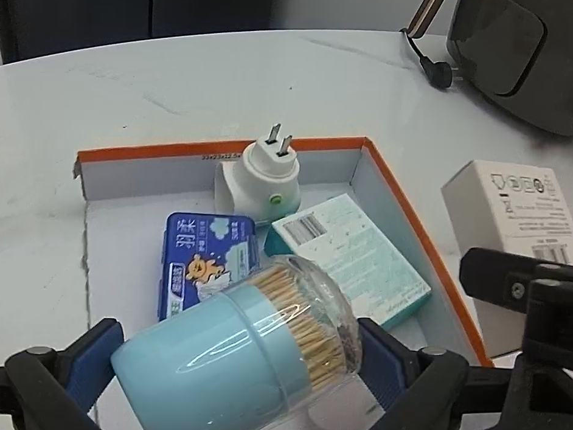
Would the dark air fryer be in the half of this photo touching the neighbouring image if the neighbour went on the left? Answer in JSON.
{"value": "no"}
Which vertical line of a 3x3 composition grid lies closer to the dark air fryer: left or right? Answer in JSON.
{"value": "right"}
